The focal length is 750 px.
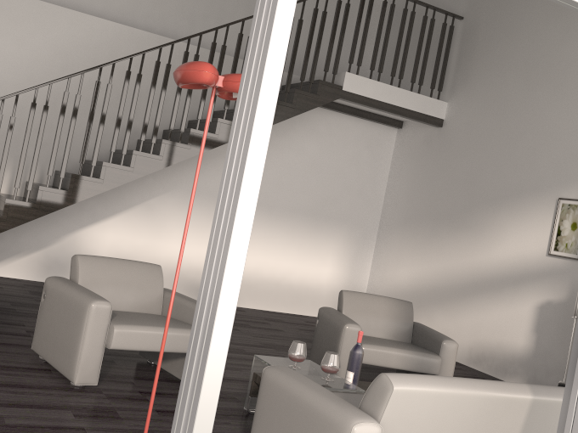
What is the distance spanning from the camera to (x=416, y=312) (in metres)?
9.18

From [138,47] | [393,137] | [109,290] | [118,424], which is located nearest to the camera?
[118,424]

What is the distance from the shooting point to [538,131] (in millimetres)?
7854

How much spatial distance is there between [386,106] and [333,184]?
1.40 metres

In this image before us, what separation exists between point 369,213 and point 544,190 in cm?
294

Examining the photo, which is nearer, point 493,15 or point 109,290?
point 109,290

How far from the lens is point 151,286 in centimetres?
533

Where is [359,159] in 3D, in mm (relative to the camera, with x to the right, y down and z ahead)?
(934, -764, 9997)

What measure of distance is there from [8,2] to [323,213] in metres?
4.49

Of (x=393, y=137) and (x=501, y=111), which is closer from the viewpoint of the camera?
(x=501, y=111)

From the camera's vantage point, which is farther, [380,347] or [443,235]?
[443,235]

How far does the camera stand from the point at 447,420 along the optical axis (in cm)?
306

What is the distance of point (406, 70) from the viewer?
33.7ft

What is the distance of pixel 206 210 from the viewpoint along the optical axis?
9.13m

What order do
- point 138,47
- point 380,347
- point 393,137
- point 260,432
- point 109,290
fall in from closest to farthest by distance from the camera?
point 260,432, point 109,290, point 380,347, point 138,47, point 393,137

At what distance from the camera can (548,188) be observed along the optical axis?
24.9 ft

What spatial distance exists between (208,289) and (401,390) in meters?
1.14

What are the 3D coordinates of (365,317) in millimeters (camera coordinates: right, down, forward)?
(641, 838, 6287)

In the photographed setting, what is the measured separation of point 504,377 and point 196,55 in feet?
15.1

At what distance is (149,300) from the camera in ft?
17.4

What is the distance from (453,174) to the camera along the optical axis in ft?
29.5

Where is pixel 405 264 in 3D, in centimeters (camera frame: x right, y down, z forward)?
(148, 61, 953)

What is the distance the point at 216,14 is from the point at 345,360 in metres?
5.94
